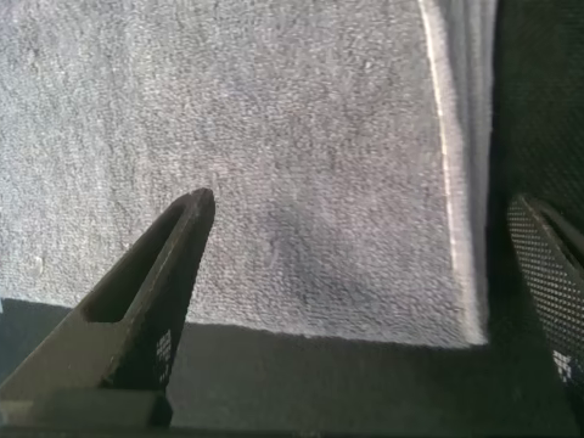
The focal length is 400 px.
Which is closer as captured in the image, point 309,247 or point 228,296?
point 309,247

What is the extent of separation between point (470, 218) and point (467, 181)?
1.1cm

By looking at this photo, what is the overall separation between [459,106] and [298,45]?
0.056 m

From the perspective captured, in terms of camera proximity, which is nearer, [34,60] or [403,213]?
[403,213]

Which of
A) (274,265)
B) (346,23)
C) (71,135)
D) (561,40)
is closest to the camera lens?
(561,40)

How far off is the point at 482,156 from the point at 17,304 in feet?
1.000

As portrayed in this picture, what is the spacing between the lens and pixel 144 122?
6.79 inches

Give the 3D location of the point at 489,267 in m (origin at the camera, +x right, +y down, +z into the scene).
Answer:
(0.062, 0.015, 0.119)

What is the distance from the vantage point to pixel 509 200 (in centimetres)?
11.3

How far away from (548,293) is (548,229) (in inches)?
0.64

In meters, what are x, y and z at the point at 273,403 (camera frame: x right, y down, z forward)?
(-0.008, 0.084, 0.179)

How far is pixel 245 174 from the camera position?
0.151 m

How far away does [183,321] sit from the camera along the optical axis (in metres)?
0.102

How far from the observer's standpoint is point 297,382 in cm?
17.0

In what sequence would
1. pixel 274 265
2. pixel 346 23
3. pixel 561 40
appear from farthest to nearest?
pixel 274 265
pixel 346 23
pixel 561 40

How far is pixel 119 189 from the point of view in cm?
18.7

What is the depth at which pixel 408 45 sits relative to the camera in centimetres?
11.5

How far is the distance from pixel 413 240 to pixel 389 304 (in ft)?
0.080

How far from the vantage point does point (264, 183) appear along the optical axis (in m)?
0.147

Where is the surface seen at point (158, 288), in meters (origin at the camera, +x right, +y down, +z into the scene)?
(-0.029, 0.015, 0.089)

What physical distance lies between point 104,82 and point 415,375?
17.8 centimetres

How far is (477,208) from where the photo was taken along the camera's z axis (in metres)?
0.115

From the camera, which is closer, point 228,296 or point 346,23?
point 346,23
